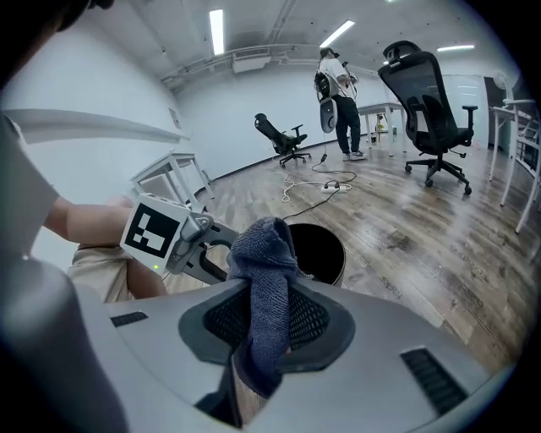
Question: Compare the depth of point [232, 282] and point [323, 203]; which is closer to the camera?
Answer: Point [232, 282]

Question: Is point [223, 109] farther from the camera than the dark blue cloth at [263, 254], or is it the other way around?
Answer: Point [223, 109]

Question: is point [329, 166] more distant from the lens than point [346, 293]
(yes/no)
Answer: Yes

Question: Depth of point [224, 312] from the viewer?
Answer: 2.5 in

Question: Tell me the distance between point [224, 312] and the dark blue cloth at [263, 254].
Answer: 1.8 in

